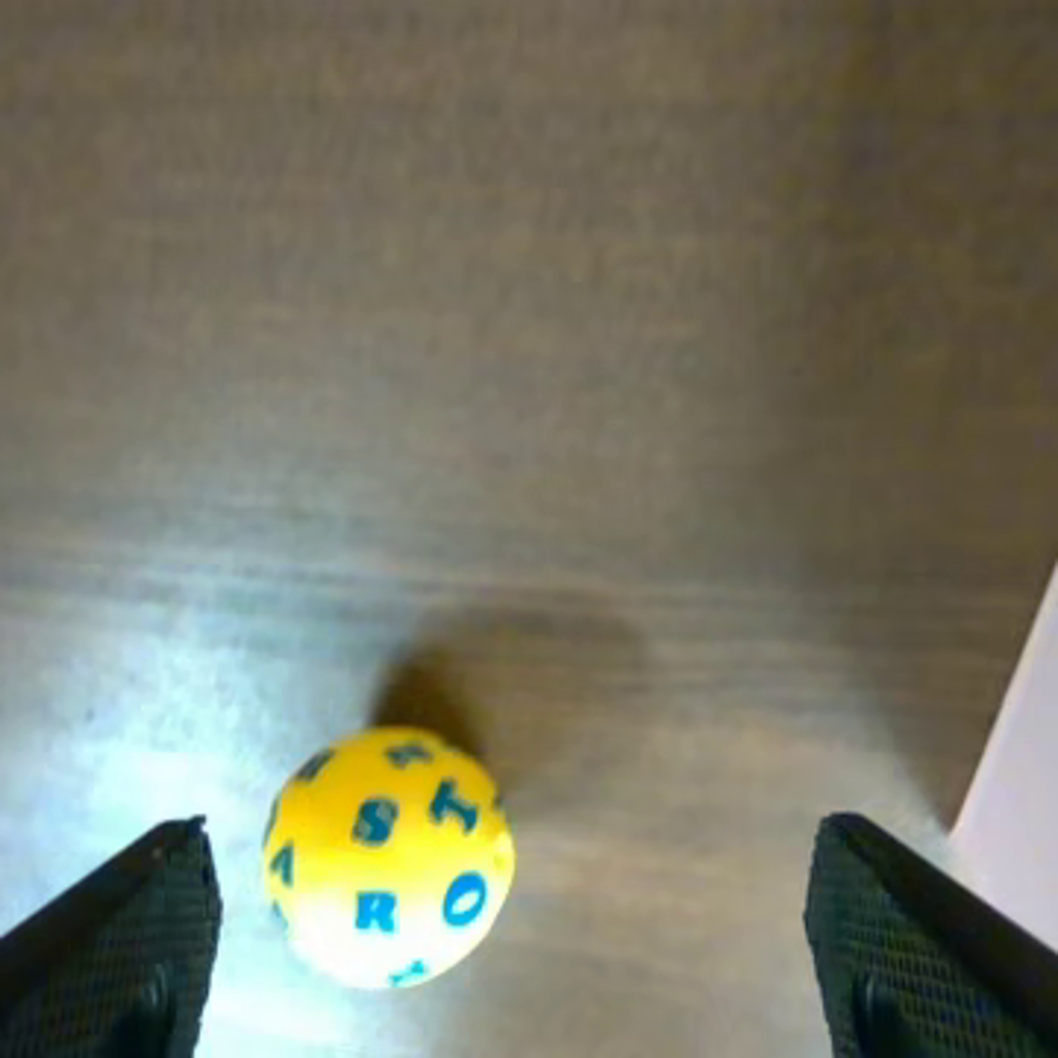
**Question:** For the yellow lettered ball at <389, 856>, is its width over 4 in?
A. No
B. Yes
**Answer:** A

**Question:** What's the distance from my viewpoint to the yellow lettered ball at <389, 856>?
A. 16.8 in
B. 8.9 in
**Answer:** B

